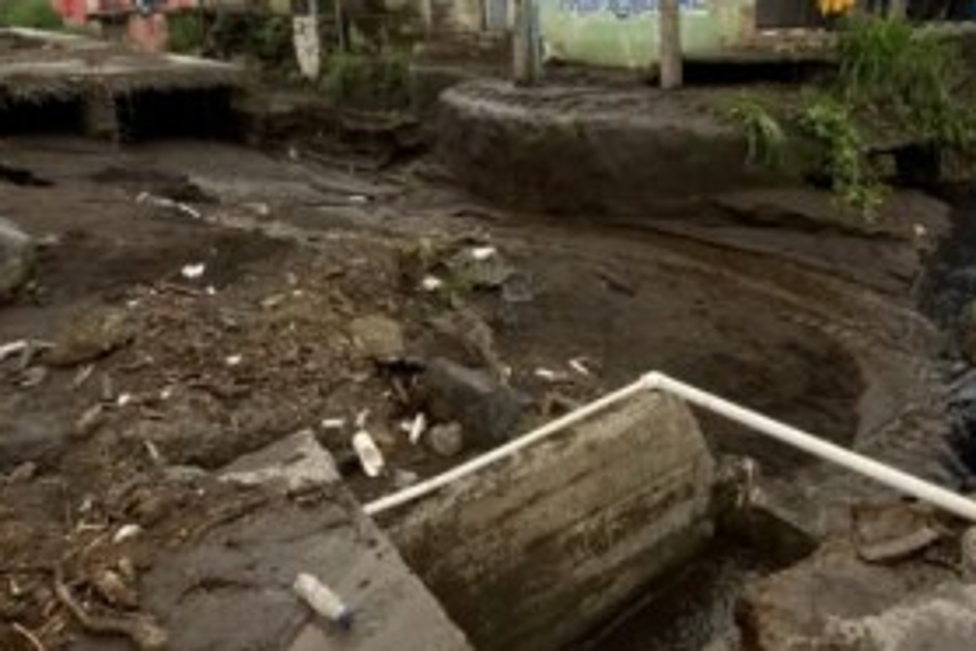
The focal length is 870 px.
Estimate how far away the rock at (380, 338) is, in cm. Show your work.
Opposite edges: (350, 338), (406, 338)
Actual size ≈ 34.8 cm
Size in the image = 406 - 350 = 56 px
Depth = focal length · actual size / size in the image = 870 · 34.8 / 56 = 540.6 cm
